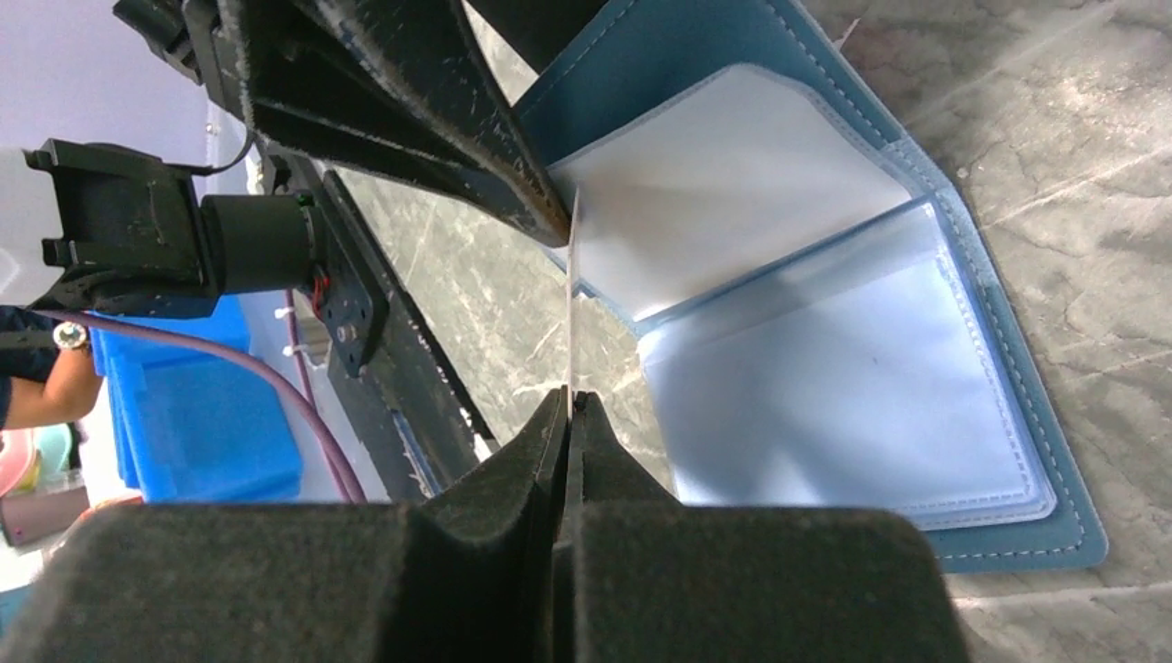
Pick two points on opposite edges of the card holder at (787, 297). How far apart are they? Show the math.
True span: about 9.7 cm
Edge pixels: (647, 376), (974, 228)
Span in the image = sqrt((974 - 647)^2 + (376 - 228)^2) = 359 px
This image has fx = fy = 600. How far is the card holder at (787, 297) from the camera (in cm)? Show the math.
Distance = focal length * true span / span in the image = 600 * 9.7 / 359 = 16.2 cm
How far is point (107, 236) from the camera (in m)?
0.29
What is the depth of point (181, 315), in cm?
35.1
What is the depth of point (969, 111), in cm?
12.7
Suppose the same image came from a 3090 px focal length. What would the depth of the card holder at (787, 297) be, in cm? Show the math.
Distance = focal length * true span / span in the image = 3090 * 9.7 / 359 = 83.5 cm
